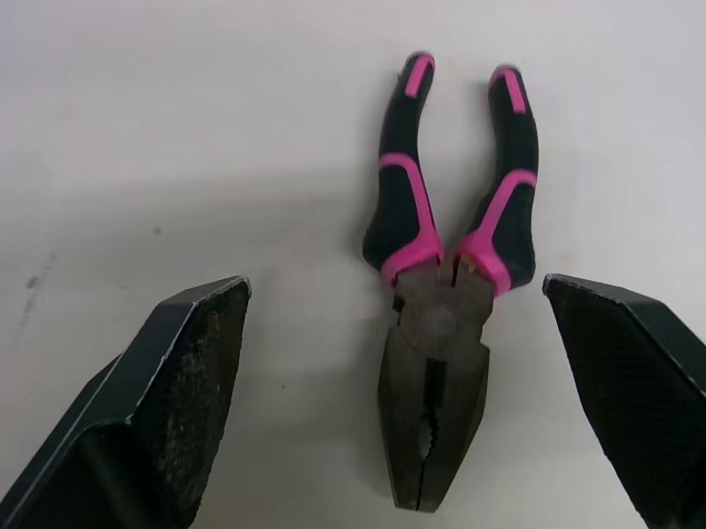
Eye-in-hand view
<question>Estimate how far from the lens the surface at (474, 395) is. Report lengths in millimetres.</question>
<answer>About 98 millimetres.</answer>
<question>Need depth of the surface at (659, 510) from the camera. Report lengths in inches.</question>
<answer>Looks like 2.5 inches.</answer>
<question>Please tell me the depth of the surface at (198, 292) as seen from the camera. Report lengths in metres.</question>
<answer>That's 0.084 metres.</answer>
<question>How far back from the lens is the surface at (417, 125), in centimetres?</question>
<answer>Roughly 15.4 centimetres from the viewpoint.</answer>
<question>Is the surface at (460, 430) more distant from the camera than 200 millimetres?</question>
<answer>No</answer>
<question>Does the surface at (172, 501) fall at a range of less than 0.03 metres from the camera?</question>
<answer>No</answer>
